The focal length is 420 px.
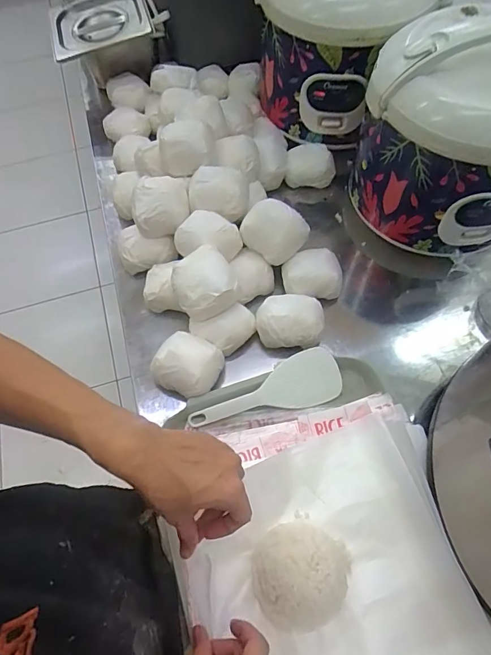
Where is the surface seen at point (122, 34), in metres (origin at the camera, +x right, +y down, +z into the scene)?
(-0.210, -0.499, 0.724)

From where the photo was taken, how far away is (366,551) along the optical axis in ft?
1.473

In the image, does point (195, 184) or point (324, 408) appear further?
point (195, 184)

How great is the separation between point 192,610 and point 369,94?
1.956ft

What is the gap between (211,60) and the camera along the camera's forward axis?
0.829m

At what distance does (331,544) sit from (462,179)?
16.59 inches

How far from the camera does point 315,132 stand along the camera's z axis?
681 mm

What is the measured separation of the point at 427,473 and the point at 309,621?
7.68 inches

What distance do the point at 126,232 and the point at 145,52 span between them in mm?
371

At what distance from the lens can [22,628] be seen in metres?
0.233

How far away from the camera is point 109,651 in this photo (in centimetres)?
29.3

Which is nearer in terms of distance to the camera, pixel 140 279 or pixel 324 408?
pixel 324 408

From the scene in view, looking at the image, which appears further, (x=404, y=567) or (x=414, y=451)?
(x=414, y=451)

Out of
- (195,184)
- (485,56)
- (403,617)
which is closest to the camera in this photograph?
(403,617)

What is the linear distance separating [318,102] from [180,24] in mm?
307

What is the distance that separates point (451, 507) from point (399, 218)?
0.354 meters

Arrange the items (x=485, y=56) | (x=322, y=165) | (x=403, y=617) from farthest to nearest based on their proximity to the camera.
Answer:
(x=322, y=165)
(x=485, y=56)
(x=403, y=617)

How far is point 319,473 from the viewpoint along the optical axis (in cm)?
48.3

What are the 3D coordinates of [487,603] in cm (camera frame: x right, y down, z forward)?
(23.1, 26.3, 40.5)

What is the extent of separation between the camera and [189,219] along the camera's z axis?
0.578 m

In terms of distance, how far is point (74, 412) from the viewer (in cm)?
34.5

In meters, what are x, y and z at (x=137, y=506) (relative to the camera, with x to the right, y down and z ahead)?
(-0.120, 0.200, 0.475)

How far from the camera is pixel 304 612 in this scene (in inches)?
15.98
